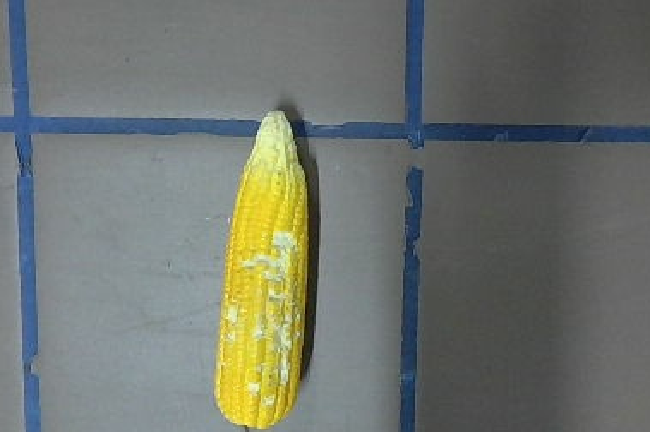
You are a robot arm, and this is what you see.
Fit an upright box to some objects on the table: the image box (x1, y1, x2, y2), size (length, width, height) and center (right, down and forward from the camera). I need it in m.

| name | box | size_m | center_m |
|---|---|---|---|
| yellow corn cob | [214, 111, 307, 429] | [0.176, 0.048, 0.050] | [-0.032, 0.031, 0.471] |

